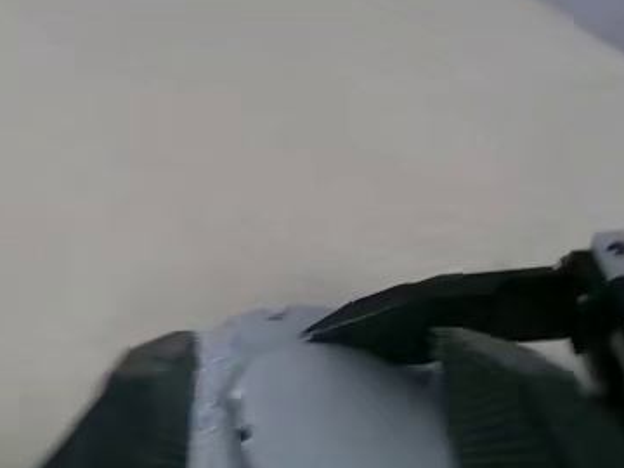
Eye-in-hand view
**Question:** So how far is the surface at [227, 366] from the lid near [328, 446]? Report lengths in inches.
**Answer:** approximately 1.3 inches

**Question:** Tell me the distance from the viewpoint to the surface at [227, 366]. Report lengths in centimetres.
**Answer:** approximately 17.1 centimetres

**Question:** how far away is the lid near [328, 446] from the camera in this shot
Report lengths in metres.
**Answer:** approximately 0.158 metres

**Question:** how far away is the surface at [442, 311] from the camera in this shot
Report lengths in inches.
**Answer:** approximately 6.9 inches

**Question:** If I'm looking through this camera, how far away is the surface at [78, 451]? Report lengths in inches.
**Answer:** approximately 2.6 inches

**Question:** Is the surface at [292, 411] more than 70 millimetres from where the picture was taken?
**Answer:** yes

